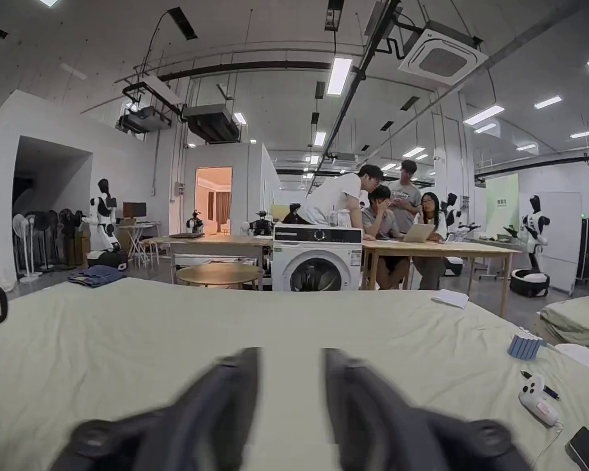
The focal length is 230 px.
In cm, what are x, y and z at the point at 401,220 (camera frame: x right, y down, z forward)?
(121.5, -17.6, 242.5)

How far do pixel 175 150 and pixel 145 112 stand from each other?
151.5cm

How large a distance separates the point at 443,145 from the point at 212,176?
22.657ft

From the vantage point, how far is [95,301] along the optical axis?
0.626 meters

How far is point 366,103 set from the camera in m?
7.017

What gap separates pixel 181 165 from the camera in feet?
19.383

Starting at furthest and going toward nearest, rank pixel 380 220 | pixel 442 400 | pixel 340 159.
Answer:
pixel 340 159 > pixel 380 220 > pixel 442 400

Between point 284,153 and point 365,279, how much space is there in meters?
7.971

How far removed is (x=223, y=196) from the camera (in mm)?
6615

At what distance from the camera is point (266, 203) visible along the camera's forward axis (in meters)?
7.279

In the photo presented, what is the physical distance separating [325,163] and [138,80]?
6.829 metres

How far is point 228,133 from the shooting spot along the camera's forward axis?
18.379ft

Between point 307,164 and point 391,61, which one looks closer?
point 391,61

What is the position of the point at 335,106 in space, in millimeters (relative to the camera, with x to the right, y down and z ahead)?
(1472, -4621, 7360)

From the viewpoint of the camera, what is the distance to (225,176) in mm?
6521

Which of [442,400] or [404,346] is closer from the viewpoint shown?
[442,400]

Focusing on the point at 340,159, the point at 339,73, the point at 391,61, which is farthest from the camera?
the point at 340,159

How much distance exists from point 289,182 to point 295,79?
3818 mm

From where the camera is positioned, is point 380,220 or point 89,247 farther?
point 89,247

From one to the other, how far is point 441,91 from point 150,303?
25.927ft

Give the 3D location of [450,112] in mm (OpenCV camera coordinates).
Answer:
(4659, -3752, 5240)

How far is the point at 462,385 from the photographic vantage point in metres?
0.320

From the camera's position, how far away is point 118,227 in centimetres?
377.5
